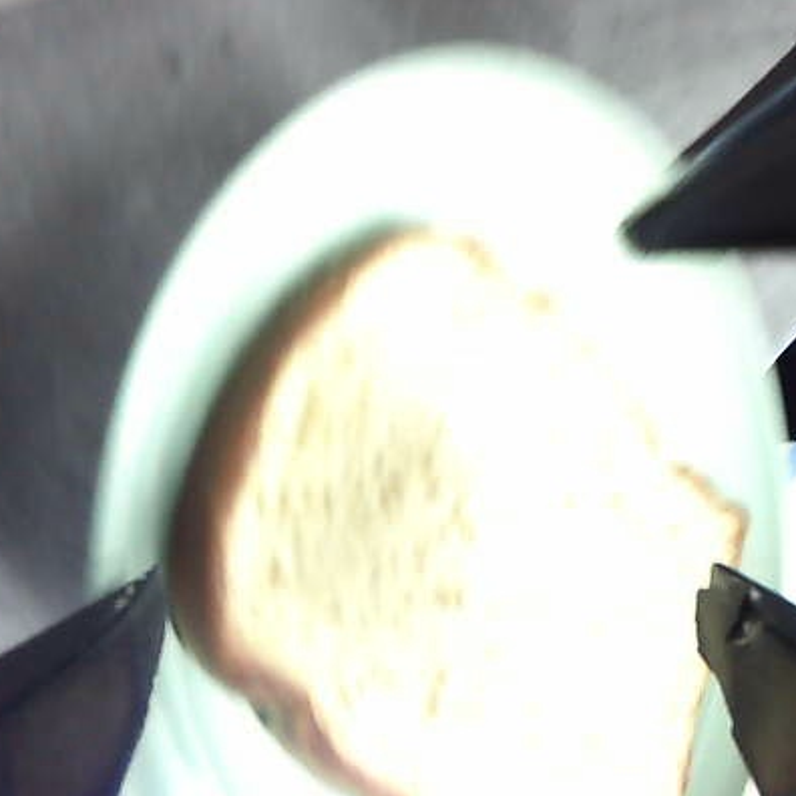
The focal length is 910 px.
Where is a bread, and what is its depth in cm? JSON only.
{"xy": [445, 553], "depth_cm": 18.7}
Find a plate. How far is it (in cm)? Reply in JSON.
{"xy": [497, 145], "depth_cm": 23.4}
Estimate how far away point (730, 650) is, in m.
0.123
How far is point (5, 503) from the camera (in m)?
0.285
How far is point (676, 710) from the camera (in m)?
0.210
